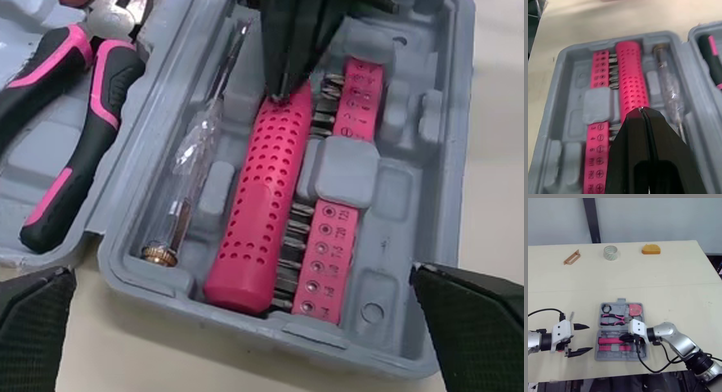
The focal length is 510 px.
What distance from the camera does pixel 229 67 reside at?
226 millimetres

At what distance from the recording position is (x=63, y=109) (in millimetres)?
213

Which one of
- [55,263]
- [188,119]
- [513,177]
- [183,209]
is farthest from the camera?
[513,177]

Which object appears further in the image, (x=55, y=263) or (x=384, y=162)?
(x=384, y=162)

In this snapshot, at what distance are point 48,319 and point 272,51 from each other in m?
0.141

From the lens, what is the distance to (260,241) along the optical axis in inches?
6.94

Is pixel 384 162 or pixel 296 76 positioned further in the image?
pixel 384 162

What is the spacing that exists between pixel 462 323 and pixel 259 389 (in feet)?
0.336

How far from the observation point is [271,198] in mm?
186

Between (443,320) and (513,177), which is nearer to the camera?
(443,320)

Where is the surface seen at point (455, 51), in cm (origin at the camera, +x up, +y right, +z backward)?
(6.4, 8.5, -23.8)

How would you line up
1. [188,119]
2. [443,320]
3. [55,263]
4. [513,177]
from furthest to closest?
[513,177]
[188,119]
[55,263]
[443,320]

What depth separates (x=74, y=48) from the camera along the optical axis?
0.699 feet

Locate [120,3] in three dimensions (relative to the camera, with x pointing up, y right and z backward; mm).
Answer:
(90, -66, -235)

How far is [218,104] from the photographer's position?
21.4 cm

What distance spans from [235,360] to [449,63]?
16.1 cm

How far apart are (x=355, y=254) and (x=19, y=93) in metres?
0.148

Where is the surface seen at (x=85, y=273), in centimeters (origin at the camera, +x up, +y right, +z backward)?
(-2.9, -6.8, -18.6)

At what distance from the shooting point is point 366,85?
0.225m

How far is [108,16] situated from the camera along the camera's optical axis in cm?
23.0

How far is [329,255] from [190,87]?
0.296ft

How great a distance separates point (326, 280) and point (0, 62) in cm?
16.5

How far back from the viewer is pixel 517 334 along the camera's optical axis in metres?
0.071
